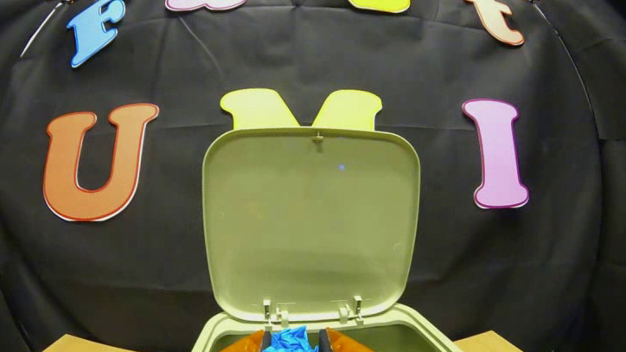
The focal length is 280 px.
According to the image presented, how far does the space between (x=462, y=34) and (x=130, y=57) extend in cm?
85.2

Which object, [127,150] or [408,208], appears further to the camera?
[127,150]

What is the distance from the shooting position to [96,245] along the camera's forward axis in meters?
0.420

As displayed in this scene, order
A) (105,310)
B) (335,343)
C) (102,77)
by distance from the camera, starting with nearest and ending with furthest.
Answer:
(335,343) < (105,310) < (102,77)

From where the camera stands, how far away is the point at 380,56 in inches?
25.39

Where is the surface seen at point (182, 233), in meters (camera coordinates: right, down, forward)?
(-0.247, 0.117, 0.471)

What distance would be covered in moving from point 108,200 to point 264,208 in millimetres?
439

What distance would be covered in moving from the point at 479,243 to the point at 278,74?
617mm

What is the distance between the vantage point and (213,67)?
1.794 feet

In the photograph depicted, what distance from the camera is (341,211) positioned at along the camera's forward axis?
22.1cm

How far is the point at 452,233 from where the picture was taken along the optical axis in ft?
1.824

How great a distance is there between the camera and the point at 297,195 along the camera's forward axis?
8.54 inches

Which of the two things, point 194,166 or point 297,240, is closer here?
point 297,240

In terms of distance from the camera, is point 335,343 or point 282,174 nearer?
point 335,343

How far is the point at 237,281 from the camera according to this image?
214 mm

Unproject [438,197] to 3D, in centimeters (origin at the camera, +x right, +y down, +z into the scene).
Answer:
(28.3, 4.6, 57.6)

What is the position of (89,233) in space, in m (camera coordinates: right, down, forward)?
(-0.459, 0.110, 0.421)

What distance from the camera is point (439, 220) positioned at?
0.568m

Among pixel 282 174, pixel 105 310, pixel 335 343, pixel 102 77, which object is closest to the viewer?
pixel 335 343

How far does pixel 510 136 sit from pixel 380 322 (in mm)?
601

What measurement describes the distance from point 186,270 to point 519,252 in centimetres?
74.3

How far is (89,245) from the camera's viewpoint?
41.5cm

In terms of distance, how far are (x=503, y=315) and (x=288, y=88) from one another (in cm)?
79.9
